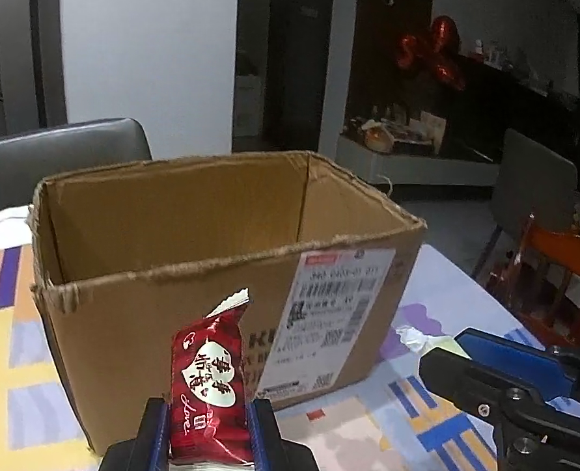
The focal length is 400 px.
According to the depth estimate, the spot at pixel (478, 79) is 277.2 cm from the camera.
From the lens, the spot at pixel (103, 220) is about 29.1 cm away.
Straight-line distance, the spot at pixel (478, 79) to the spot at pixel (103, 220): 324.8 cm.
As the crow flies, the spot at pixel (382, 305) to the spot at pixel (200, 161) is 17.7 cm.
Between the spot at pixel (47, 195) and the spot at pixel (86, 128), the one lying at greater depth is the spot at pixel (86, 128).
